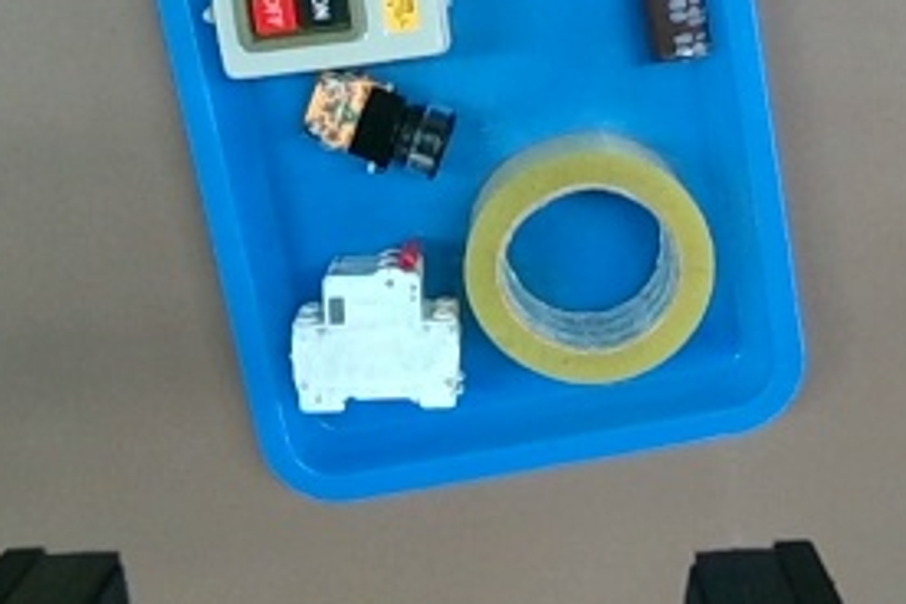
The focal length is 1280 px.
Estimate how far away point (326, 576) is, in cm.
65.8
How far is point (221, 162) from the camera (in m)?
0.585
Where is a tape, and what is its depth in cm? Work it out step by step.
Location: (622, 343)
Opposite edges: (498, 171), (676, 350)
Size in pixels = sqrt((676 - 498)^2 + (350 - 171)^2) = 252 px
Physical size ≈ 11.6 cm
Distance from the camera = focal length * physical size / size in pixels = 1280 * 11.6 / 252 = 58.9 cm
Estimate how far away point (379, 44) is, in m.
0.555
